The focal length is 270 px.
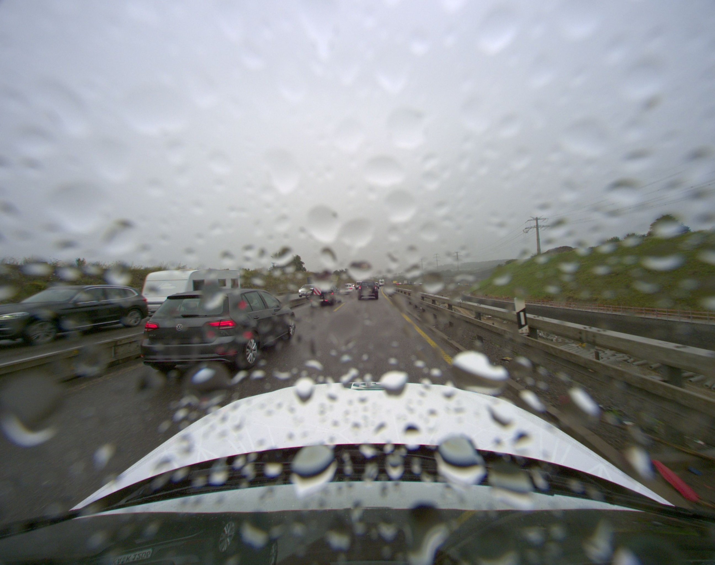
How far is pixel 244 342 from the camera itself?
4.43 meters

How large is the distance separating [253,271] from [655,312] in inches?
2726

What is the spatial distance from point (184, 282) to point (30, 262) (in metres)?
15.1

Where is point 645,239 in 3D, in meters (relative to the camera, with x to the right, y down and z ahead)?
(70.20, -10.09, 66.43)

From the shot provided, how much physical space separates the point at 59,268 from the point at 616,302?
74615mm

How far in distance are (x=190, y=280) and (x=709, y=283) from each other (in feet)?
207

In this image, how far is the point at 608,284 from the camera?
5594cm

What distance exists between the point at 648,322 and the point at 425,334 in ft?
166

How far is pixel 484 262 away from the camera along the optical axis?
4.09 metres

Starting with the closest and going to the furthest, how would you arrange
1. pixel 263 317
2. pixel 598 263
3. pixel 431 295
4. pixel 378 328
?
pixel 263 317 → pixel 378 328 → pixel 431 295 → pixel 598 263

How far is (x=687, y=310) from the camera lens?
33.4 m

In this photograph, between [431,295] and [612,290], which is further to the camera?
[612,290]

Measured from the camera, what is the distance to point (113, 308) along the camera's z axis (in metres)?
3.86

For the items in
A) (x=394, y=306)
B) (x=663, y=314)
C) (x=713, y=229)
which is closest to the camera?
(x=394, y=306)

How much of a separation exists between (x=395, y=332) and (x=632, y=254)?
280ft

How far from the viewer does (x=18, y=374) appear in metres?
3.82

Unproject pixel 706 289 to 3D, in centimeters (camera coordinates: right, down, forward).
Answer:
(4813, 115, 3749)

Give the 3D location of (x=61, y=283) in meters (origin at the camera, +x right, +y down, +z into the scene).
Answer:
(-21.84, 0.18, 19.42)

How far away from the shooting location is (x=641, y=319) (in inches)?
1565

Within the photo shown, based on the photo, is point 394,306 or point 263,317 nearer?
point 263,317

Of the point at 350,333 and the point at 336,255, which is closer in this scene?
the point at 350,333

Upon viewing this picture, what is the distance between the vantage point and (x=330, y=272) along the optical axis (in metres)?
17.0

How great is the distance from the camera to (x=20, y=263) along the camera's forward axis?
59.7ft
